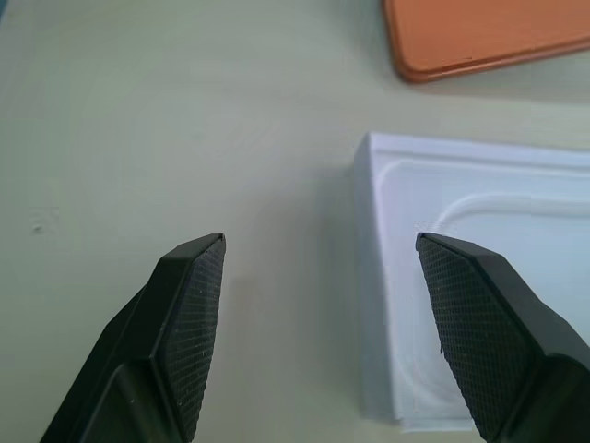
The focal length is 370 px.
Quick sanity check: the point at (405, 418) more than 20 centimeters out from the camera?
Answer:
nope
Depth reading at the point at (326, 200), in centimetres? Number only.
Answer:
14.3
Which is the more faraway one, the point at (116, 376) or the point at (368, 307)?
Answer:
point at (368, 307)
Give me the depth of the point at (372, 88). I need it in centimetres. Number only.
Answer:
17.5
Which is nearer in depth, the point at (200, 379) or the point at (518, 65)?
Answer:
point at (200, 379)
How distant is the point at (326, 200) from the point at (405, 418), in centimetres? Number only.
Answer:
7.9
